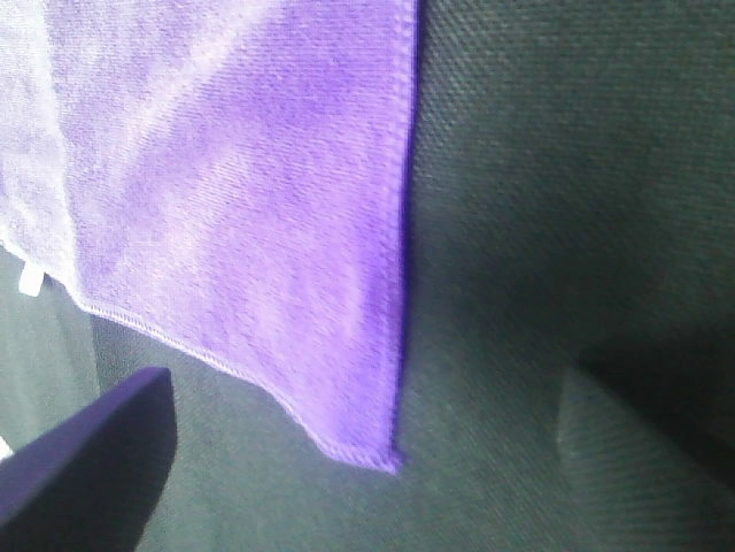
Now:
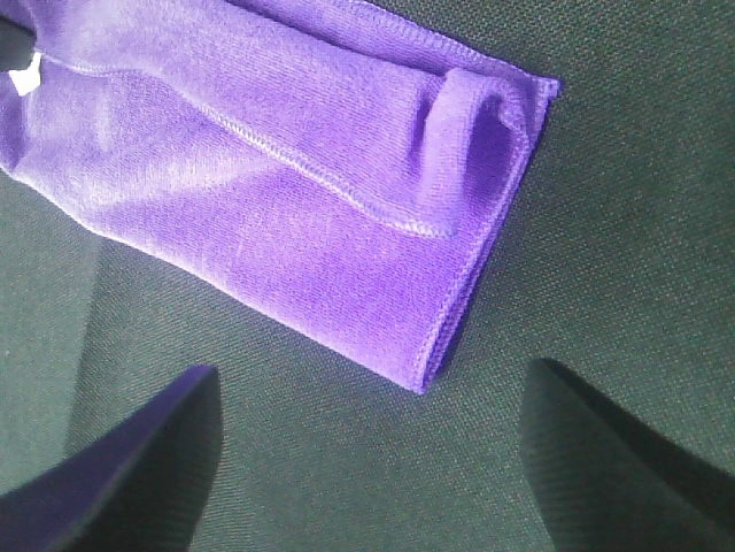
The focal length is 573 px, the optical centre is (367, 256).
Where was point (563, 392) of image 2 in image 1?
on the gripper
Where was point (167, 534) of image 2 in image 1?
on the gripper
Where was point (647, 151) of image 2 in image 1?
out of view
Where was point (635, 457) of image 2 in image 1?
on the gripper
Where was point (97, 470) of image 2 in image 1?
on the gripper
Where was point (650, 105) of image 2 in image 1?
out of view
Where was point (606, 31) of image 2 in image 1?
out of view
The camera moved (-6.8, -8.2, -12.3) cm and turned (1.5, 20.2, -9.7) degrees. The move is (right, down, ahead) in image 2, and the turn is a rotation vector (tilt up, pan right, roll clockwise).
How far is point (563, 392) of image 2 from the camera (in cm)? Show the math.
Same point in image 1: it moves with the camera, so can't triangulate
Depth by eye ~ 10.0 cm
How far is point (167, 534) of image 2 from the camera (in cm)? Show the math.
Same point in image 1: it moves with the camera, so can't triangulate
Depth by eye ~ 9.2 cm
